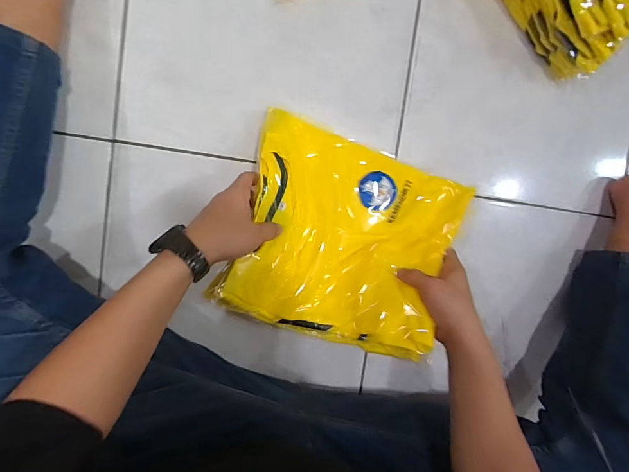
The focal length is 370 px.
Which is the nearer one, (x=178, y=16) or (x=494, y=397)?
(x=494, y=397)

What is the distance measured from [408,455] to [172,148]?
1.655ft

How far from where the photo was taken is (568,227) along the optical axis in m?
0.602

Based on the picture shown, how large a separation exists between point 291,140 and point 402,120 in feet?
0.578

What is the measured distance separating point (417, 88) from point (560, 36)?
202 mm

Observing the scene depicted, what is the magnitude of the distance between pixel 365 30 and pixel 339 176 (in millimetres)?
214

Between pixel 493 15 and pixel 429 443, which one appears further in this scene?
pixel 493 15

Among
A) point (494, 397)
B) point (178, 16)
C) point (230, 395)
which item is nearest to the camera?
point (494, 397)

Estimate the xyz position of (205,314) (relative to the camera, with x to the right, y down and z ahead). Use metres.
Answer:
(-0.159, 0.116, 0.544)

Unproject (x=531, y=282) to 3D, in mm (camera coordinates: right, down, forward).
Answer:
(359, 77, 609)

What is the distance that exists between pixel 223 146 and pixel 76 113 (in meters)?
0.196

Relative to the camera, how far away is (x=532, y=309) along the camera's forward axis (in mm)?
613

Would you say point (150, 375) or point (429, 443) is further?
point (429, 443)

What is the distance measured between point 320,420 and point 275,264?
213 mm

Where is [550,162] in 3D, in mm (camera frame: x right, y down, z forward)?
(386, -120, 599)

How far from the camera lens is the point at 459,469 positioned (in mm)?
400

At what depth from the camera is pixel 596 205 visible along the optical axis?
0.599 metres

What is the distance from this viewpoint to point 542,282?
1.994 ft

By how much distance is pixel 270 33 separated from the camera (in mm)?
517

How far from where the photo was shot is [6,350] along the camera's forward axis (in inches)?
14.02

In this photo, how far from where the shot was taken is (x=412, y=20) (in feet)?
1.755

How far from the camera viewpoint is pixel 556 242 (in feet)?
1.969

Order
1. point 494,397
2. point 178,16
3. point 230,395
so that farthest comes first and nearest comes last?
point 178,16
point 230,395
point 494,397
